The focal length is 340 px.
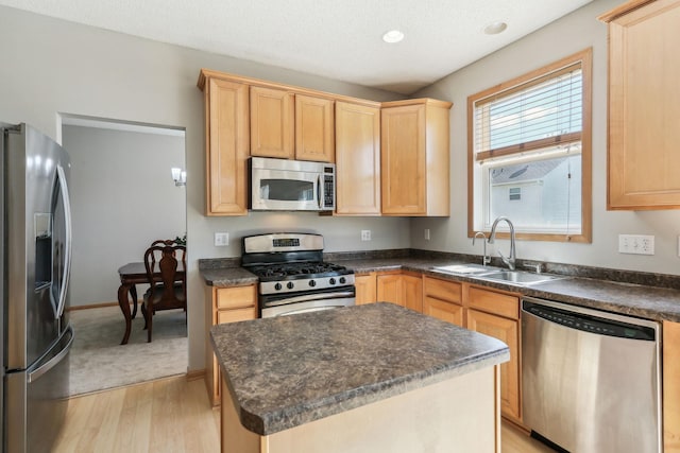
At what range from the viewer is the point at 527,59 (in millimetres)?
2613

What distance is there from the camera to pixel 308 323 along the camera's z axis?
1275 mm

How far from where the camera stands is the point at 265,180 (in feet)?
8.91

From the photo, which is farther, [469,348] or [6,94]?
[6,94]

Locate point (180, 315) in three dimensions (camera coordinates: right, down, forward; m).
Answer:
(-2.20, 1.23, 4.68)

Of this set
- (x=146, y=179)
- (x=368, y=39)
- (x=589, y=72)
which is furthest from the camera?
(x=146, y=179)

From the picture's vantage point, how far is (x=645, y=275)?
197 centimetres

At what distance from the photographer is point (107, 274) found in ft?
16.5

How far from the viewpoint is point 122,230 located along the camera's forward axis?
512 cm

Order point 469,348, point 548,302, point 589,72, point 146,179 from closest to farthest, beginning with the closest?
1. point 469,348
2. point 548,302
3. point 589,72
4. point 146,179

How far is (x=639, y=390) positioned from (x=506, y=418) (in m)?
0.85

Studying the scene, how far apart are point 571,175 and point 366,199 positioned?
63.2 inches

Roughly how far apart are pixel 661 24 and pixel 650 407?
69.3 inches

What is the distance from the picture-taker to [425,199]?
3.17 meters

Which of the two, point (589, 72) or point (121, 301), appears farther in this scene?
point (121, 301)

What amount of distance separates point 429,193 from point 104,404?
3.08 metres

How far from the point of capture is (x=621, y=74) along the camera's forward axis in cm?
175

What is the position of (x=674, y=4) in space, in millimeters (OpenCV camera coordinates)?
(1538, -1022, 1565)

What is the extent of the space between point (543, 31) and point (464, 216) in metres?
1.54

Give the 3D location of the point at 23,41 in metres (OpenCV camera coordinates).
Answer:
(-2.15, -1.26, 2.32)

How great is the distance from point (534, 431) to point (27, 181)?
294 cm

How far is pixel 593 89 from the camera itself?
220cm

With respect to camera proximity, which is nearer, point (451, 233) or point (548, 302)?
point (548, 302)
